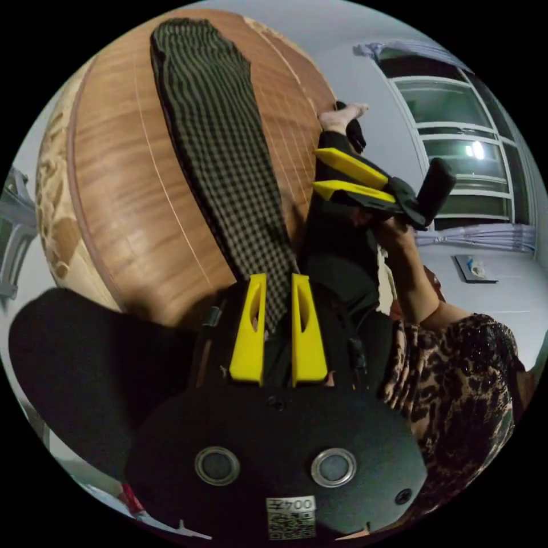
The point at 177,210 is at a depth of 17.0 cm.
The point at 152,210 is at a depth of 14.6 cm.
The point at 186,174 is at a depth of 17.2 cm.
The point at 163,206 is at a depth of 15.6 cm.
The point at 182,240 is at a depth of 17.9 cm.
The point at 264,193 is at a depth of 26.2 cm.
